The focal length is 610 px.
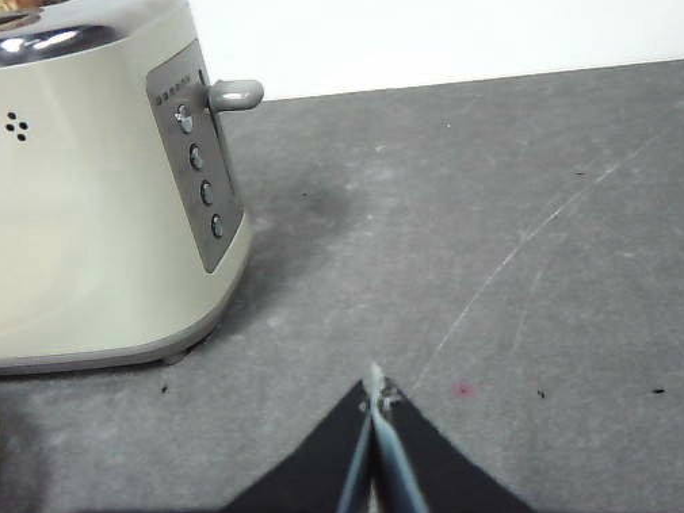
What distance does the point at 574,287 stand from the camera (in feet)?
1.16

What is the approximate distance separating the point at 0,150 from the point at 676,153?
1.522 ft

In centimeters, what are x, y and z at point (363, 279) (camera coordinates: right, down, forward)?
(1.4, 1.5, 39.7)

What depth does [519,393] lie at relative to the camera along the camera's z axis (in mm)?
289

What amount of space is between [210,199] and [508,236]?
0.20 meters

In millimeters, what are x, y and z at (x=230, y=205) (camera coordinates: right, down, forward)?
(-68, -31, 380)

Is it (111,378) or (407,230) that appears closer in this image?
(111,378)

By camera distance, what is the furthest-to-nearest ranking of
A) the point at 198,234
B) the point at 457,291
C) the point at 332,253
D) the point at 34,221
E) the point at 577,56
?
the point at 577,56 → the point at 332,253 → the point at 457,291 → the point at 198,234 → the point at 34,221

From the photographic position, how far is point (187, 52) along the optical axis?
0.33 m

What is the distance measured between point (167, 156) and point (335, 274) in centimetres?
14.1

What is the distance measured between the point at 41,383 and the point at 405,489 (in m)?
0.32

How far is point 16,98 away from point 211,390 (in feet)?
0.54

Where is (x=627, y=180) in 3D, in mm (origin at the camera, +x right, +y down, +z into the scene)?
(216, -57, 454)

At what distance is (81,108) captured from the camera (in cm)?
27.3

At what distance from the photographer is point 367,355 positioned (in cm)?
33.2

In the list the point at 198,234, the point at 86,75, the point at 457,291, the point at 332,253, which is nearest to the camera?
the point at 86,75

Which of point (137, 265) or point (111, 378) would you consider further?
point (111, 378)

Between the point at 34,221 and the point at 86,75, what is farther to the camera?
the point at 34,221

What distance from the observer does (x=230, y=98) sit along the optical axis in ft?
1.14

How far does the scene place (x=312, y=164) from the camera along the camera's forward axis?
1.898 feet

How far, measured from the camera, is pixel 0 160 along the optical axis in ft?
0.91

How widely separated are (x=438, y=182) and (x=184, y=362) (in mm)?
260

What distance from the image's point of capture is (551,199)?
44.9cm
